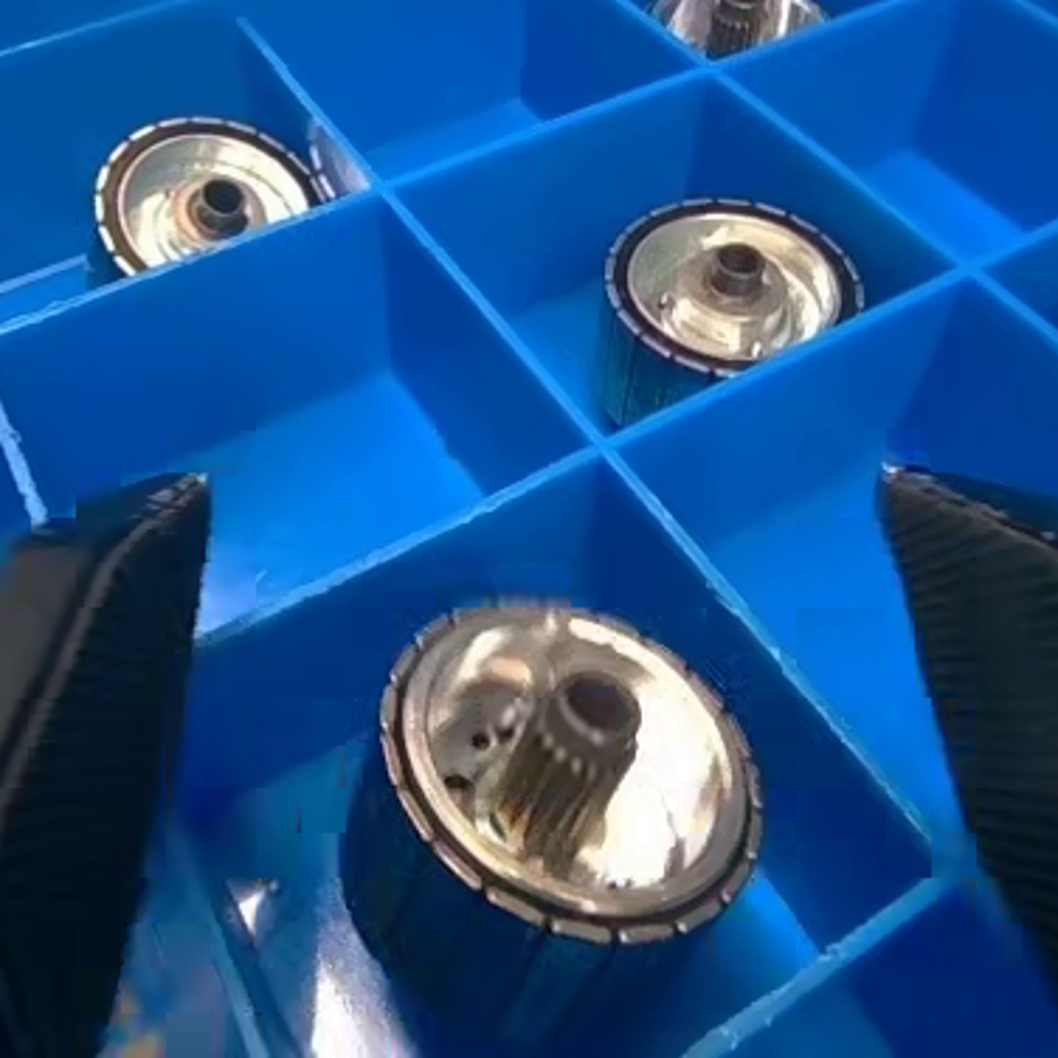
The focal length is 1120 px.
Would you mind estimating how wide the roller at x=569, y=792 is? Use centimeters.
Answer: 4.2 cm
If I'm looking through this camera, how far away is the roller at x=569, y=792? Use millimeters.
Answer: 99 mm
